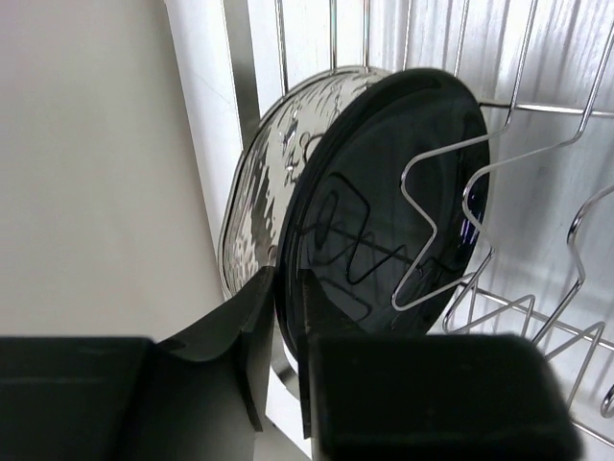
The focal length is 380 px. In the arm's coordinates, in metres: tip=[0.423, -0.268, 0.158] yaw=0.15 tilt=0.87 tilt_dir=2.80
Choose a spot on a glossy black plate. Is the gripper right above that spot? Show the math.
Glossy black plate: at (384, 192)
Spot straight below the gripper: (323, 256)
Error right in the image ≈ 0.005 m
Error up in the image ≈ 0.021 m
Image right, in the arm's axes = (cos(yaw), sin(yaw)) = (cos(0.15), sin(0.15)) = (0.989, 0.149)
Image up, in the arm's axes = (-sin(yaw), cos(yaw)) = (-0.149, 0.989)
Move = error right × image right + error up × image up = 0.005 × (0.989, 0.149) + 0.021 × (-0.149, 0.989) = (0.002, 0.022) m
Goal = tip + move = (0.423, -0.268) + (0.002, 0.022) = (0.425, -0.246) m
Length of the move = √(0.002² + 0.022²) = 0.022 m
Lined up (within 0.02 m)? 0.022 ≥ 0.02, so no
